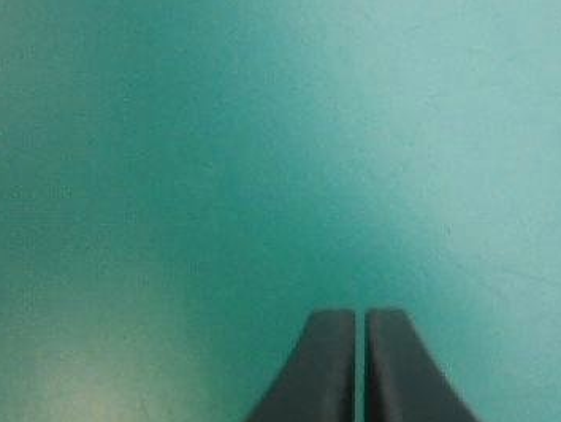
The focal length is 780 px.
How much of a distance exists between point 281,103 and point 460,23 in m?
0.09

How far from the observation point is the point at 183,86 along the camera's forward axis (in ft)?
1.14

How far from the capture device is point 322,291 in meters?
0.33

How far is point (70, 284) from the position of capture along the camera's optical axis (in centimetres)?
34.9

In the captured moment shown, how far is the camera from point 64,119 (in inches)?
13.90

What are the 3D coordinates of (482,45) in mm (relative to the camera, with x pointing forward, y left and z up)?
(327, -87, 71)

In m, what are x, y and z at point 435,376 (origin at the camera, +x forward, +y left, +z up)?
(0.093, -0.018, -0.020)

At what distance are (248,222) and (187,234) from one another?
2.6cm

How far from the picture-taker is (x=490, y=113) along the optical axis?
0.33 metres

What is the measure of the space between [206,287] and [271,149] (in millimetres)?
65

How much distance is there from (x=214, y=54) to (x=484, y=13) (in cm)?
11.9

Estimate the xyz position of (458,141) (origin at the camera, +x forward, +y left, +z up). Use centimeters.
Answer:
(32.7, -7.6, 2.9)

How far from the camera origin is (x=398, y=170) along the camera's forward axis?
0.33 meters

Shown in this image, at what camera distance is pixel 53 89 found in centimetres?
35.4

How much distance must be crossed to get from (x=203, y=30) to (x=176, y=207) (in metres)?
0.08

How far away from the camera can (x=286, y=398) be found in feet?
0.30

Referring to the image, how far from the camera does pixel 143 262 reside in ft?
1.13

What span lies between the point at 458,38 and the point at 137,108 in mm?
143
